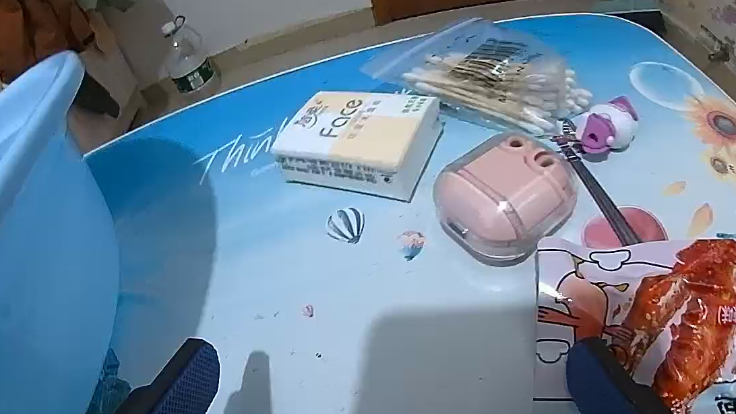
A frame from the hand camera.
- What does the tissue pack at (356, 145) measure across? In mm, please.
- Maybe 69 millimeters.
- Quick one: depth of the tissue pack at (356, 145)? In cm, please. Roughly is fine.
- Close to 16 centimeters.
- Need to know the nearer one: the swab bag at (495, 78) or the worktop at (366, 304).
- The worktop sits closer.
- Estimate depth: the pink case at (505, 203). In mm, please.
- Approximately 127 millimeters.
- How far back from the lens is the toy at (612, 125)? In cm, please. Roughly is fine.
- Around 16 centimeters.
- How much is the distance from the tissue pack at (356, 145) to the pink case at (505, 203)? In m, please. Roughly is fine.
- Just about 0.07 meters.
